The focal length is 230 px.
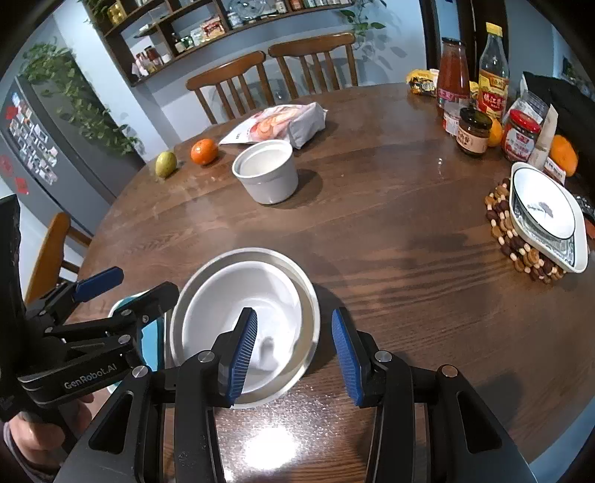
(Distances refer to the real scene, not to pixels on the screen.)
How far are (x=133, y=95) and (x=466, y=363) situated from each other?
1.637 meters

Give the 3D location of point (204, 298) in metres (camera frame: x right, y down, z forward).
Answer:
(-0.087, 0.042, 0.205)

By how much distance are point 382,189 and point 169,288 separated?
27.0 cm

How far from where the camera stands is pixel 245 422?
177 millimetres

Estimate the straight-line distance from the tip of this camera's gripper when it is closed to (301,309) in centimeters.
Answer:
3.8

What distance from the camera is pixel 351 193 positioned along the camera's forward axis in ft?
0.955

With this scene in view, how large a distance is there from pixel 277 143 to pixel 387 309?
256 mm

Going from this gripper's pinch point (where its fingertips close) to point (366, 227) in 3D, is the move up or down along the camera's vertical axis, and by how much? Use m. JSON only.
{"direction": "up", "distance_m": 0.068}

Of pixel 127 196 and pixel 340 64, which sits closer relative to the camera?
pixel 127 196

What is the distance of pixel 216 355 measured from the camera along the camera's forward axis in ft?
0.262

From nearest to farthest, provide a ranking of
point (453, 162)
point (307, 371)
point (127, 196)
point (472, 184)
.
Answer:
point (307, 371)
point (472, 184)
point (453, 162)
point (127, 196)

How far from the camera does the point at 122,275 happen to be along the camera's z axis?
179 millimetres

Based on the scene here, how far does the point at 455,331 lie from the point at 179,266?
0.356 m

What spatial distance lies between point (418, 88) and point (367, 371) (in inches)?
24.64

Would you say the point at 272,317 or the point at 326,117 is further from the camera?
the point at 326,117

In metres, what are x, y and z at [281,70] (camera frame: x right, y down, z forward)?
(-0.069, -0.919, 0.868)

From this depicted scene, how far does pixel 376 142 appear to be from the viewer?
340 mm

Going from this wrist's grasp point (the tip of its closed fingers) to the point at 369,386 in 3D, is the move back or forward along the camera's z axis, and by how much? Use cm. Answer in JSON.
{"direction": "back", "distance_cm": 6.2}

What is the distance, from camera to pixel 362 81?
1072mm

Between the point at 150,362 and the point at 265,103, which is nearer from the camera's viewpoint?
the point at 150,362

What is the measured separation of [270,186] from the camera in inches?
11.06

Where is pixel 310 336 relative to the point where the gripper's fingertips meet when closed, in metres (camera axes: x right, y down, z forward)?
(0.010, 0.023, 0.029)

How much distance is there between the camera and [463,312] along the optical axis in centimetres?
17.7

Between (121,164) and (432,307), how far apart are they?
1.626m

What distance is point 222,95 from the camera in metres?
0.956

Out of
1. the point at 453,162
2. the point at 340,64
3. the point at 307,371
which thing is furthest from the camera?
the point at 340,64

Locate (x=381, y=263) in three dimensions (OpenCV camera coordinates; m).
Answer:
(0.091, 0.010, 0.230)
